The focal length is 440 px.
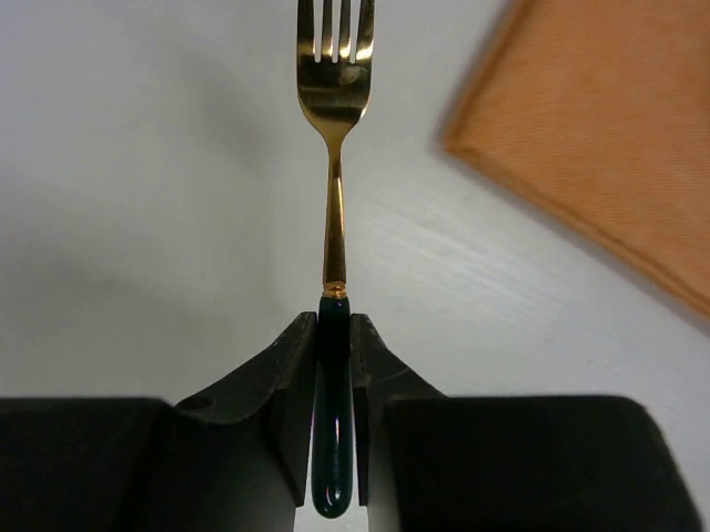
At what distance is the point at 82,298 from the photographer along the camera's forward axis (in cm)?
19.3

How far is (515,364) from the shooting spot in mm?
240

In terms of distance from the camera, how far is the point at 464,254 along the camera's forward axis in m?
0.230

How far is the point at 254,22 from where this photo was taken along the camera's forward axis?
20.2 centimetres

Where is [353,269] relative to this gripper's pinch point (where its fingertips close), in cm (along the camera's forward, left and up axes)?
(6.9, -0.4, 1.7)

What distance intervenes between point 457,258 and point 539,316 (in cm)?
6.0

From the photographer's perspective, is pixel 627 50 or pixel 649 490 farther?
pixel 627 50

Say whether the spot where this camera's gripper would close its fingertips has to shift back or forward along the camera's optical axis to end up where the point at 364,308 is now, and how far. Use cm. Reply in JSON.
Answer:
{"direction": "forward", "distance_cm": 7.1}

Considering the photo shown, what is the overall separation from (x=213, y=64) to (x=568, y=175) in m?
0.181

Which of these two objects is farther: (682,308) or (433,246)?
(682,308)

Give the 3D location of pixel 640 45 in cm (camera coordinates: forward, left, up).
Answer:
(23.2, -15.3, 12.2)

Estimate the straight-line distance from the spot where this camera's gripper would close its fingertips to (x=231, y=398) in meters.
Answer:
0.077

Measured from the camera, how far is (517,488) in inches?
1.17

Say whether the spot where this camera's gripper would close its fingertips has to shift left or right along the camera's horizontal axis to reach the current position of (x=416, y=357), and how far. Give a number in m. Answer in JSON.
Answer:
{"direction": "right", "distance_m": 0.037}

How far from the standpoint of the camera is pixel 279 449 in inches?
2.65

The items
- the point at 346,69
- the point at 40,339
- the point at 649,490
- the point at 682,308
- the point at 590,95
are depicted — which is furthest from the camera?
the point at 682,308

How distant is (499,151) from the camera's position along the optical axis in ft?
0.677

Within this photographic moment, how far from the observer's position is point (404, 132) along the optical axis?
0.220 meters

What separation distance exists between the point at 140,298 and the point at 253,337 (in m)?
0.054

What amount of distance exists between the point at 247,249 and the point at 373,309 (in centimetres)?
6.9

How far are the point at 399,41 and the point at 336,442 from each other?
190mm

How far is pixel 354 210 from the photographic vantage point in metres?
0.217

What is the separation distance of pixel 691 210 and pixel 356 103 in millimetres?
217

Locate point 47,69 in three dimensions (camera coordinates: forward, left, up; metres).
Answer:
(0.186, 0.134, 0.088)

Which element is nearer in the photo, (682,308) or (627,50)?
(627,50)

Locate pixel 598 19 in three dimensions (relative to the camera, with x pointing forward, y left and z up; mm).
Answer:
(220, -124, 130)

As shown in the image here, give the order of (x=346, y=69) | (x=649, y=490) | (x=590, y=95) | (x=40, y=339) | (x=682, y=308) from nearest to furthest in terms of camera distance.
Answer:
(x=649, y=490)
(x=346, y=69)
(x=40, y=339)
(x=590, y=95)
(x=682, y=308)
